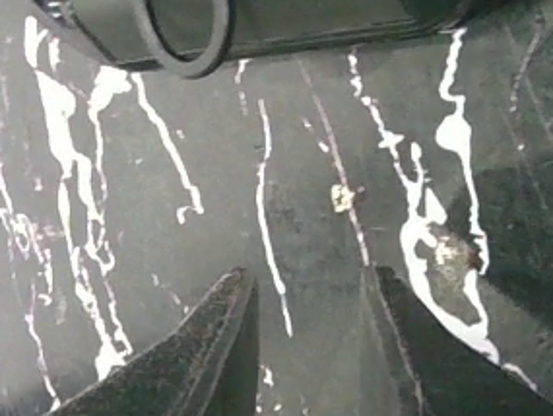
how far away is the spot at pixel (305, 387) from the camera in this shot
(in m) 0.197
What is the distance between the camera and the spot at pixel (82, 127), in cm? 24.5
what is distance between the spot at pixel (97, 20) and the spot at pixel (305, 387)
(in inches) 3.8
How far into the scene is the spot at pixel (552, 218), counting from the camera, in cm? 14.2
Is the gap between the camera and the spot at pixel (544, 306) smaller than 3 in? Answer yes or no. No.
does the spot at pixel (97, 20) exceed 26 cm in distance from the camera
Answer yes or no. No.
